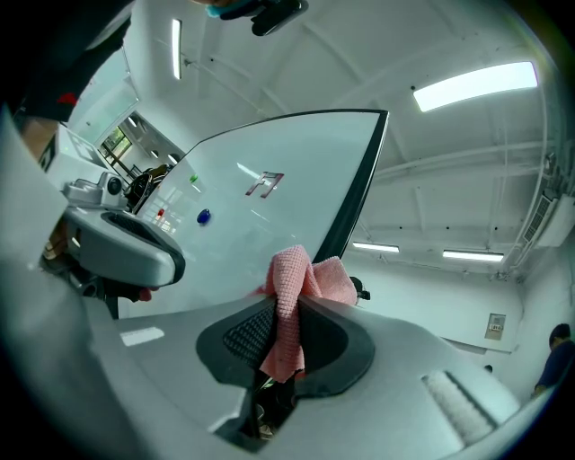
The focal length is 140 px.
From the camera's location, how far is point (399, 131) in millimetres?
1397

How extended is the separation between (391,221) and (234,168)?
3.37 meters

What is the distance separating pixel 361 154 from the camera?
182mm

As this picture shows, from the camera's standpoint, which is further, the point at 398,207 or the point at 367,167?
the point at 398,207

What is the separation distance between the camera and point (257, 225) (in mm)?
178

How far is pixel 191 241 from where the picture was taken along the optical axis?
21.7cm

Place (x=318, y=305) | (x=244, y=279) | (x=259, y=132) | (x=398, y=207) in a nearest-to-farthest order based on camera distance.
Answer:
1. (x=318, y=305)
2. (x=244, y=279)
3. (x=259, y=132)
4. (x=398, y=207)

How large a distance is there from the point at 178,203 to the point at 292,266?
16.47 inches

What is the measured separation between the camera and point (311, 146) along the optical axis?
0.24m

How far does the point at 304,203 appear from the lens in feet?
0.56

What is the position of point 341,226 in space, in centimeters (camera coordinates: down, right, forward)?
(-0.1, 5.6, 13.6)

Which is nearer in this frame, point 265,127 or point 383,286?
point 265,127

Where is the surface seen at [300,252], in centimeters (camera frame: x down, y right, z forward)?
(2.0, 1.0, 10.8)

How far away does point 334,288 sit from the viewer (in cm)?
11.4

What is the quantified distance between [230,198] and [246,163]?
0.11m

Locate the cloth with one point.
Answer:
(292, 292)

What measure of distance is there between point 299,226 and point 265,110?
346.0cm

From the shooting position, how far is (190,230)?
235mm
